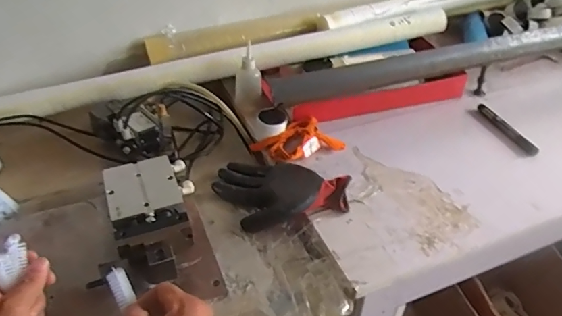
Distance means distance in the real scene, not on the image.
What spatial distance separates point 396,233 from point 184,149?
0.395 meters

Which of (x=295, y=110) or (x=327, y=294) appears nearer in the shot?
(x=327, y=294)

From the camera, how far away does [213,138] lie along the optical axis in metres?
0.793

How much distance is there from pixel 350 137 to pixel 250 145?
0.183 metres

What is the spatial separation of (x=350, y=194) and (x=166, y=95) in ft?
1.112

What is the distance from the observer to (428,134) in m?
0.833

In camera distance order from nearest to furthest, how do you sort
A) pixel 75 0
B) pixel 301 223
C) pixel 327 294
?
pixel 327 294 → pixel 301 223 → pixel 75 0

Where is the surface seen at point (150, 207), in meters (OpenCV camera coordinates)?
(-0.178, 0.068, 0.627)

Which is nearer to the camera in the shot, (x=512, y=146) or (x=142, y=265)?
(x=142, y=265)

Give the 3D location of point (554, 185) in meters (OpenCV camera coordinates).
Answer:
(0.441, 0.044, 0.741)

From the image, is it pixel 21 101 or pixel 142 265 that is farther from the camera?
pixel 21 101

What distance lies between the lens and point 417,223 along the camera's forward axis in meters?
0.655

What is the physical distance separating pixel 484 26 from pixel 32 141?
1081 millimetres

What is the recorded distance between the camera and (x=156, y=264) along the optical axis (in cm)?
55.9

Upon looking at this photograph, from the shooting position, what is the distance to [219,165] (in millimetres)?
770

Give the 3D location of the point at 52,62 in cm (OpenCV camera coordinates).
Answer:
(-50.8, -21.3, 102.2)

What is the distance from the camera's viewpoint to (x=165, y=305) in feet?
1.578

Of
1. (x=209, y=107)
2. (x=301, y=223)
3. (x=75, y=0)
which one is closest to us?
(x=301, y=223)

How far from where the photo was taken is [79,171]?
2.472ft

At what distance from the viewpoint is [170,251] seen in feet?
1.872

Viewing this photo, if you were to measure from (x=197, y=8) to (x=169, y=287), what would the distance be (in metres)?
0.711

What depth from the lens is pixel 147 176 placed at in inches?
26.58

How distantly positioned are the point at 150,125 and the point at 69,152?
5.99 inches
